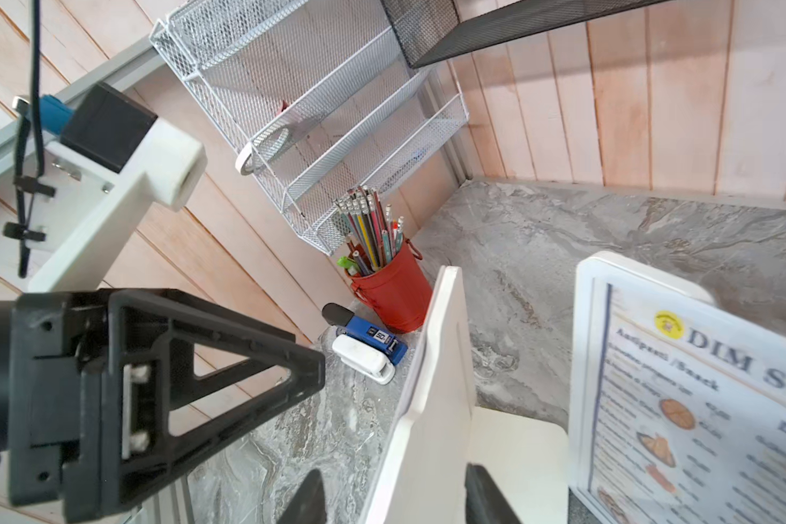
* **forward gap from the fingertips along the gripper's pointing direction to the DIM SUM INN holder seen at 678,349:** 78 mm
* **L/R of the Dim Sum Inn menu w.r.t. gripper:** Right
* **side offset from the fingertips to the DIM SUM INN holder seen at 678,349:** Right by 127 mm
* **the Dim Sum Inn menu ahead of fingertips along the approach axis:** 45 mm
